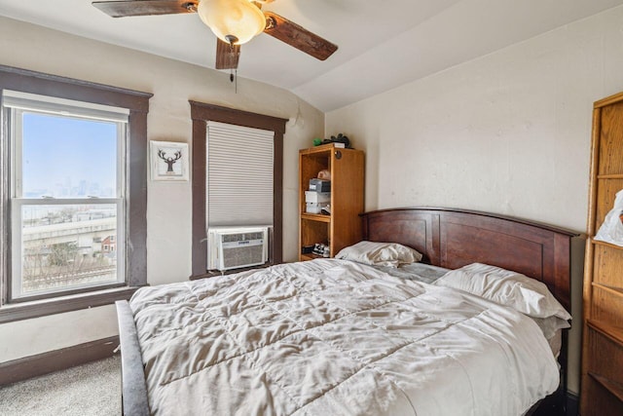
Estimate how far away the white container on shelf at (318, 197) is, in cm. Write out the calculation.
Edges: (305, 196), (330, 198)
Physical size ~ 28.6 cm
Apparent size = sqrt((330 - 305)**2 + (198 - 196)**2) = 25 px
Focal length ~ 290 px
Distance = focal length * physical size / apparent size = 290 * 28.6 / 25 = 331.8 cm
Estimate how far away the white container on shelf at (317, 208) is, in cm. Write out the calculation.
Edges: (305, 208), (329, 209)
Physical size ~ 27.8 cm
Apparent size = sqrt((329 - 305)**2 + (209 - 208)**2) = 24 px
Distance = focal length * physical size / apparent size = 290 * 27.8 / 24 = 335.9 cm
